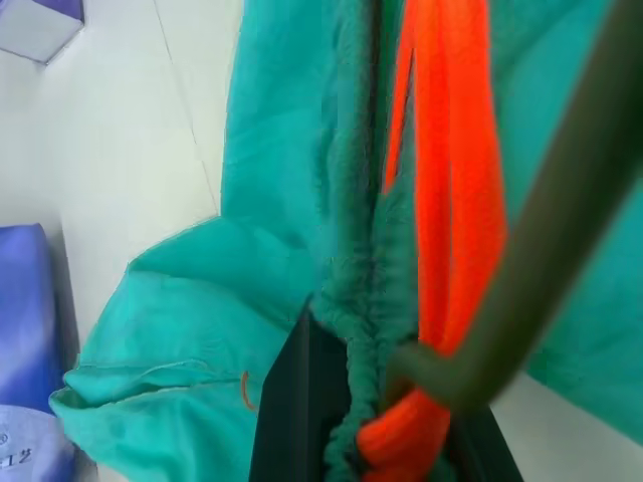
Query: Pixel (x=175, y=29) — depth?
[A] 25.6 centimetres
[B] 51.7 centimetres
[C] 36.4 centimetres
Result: [A] 25.6 centimetres
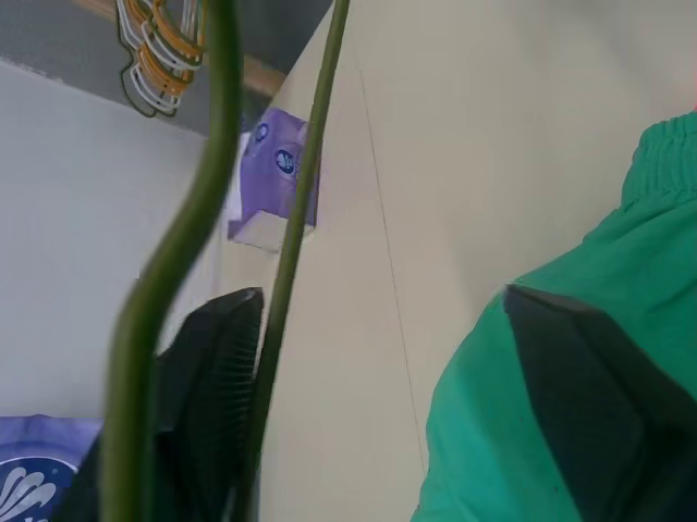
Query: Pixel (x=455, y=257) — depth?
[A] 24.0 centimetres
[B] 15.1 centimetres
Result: [A] 24.0 centimetres
